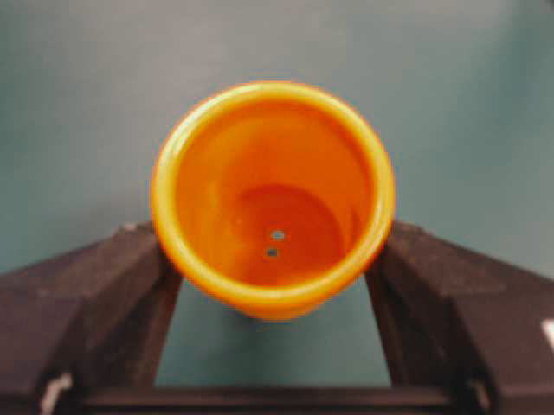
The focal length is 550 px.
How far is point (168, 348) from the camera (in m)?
0.18
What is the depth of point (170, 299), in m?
0.14
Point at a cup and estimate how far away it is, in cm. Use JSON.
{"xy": [273, 181], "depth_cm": 16.2}
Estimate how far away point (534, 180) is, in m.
0.21
